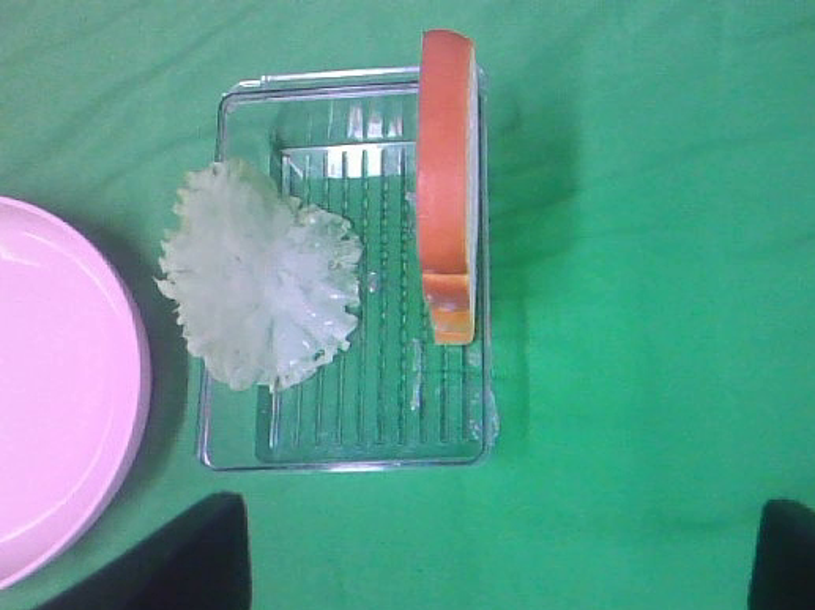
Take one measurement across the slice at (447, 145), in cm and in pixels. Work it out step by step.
Real size ≈ 14.3 cm
Edges: (447, 30), (447, 342)
Size in pixels = 342 - 30 = 312 px
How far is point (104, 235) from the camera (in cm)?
42.8
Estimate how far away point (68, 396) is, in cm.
39.1
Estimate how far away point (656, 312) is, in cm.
39.2
